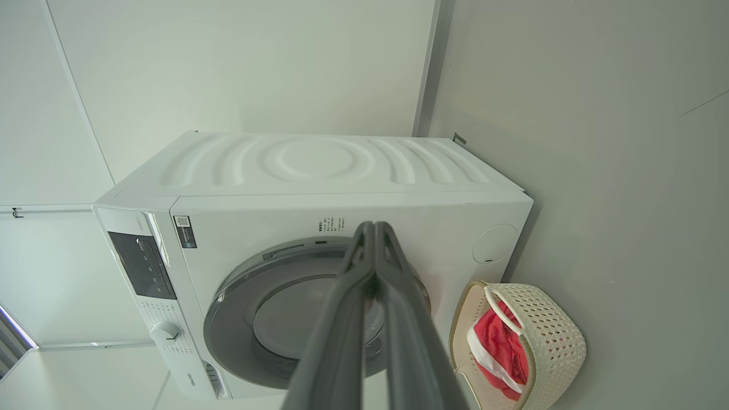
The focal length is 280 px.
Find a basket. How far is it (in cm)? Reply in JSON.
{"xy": [550, 335], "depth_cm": 45.3}
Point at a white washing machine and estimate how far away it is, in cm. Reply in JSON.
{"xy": [231, 218], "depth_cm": 46.4}
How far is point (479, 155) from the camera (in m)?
0.78
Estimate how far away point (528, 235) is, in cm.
58.8
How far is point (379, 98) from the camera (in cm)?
93.0
